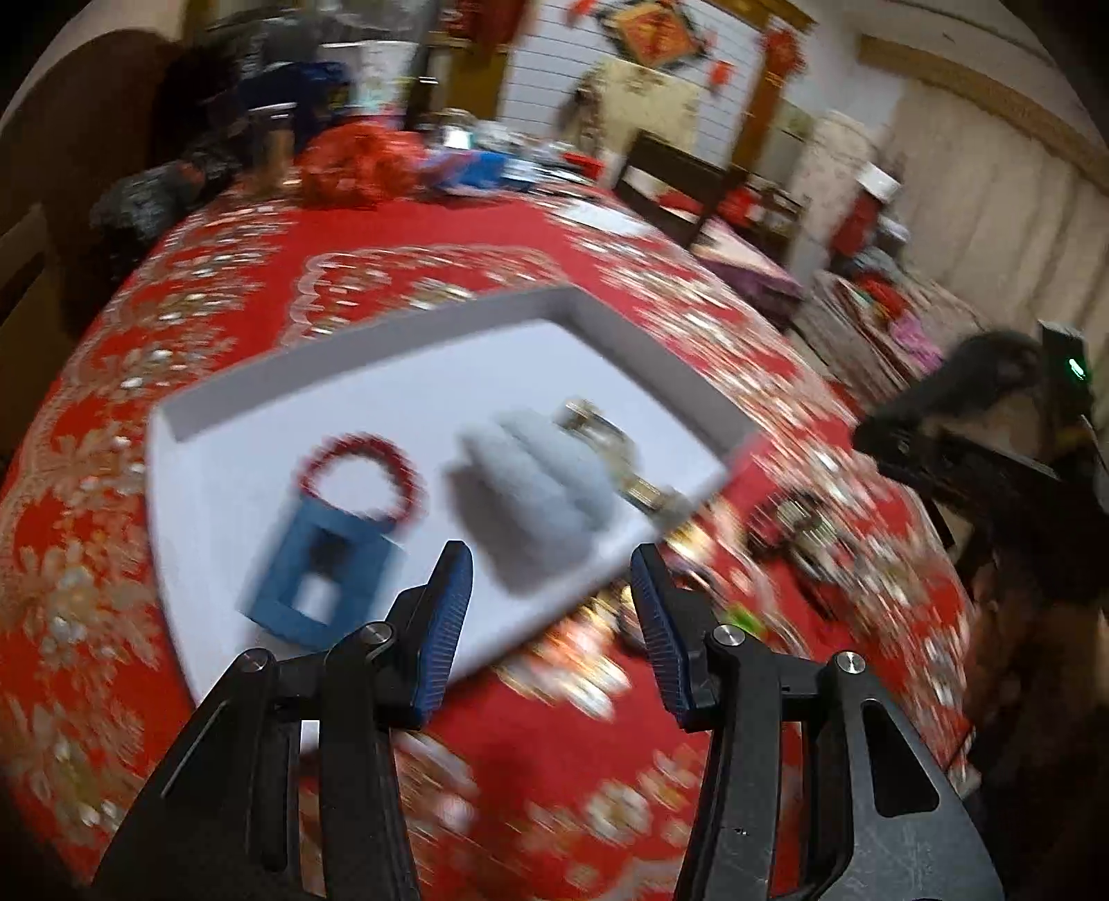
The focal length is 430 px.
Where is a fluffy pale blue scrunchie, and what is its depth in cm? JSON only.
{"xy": [548, 479], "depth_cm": 19.6}
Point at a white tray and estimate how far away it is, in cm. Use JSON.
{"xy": [229, 442], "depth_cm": 21.1}
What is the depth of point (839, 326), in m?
2.16
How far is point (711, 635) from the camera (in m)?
0.08
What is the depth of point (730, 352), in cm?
41.3
